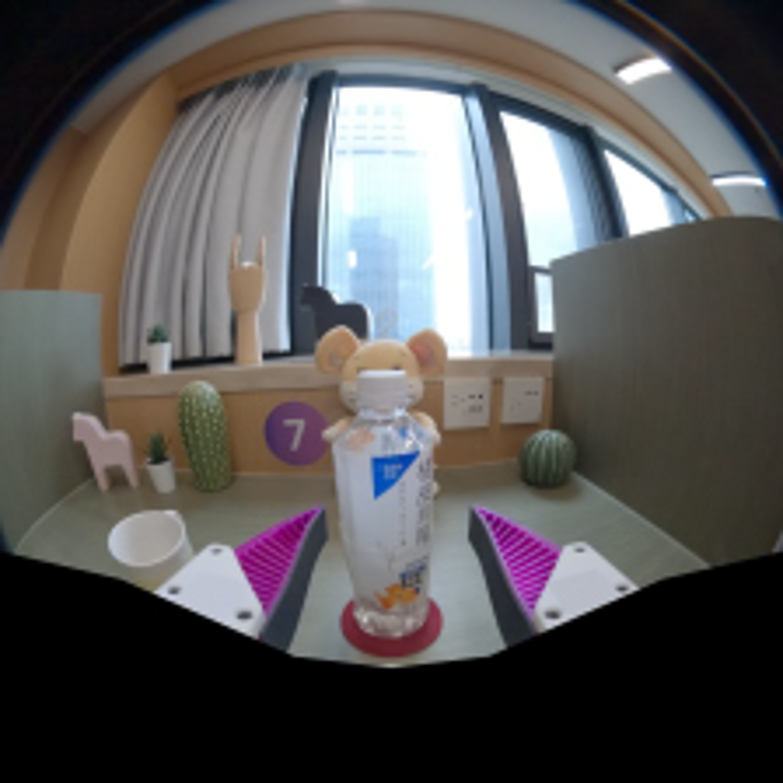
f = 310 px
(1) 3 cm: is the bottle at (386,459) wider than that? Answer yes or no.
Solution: yes
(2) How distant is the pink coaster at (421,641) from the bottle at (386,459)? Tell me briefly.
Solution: My estimate is 17.3 cm.
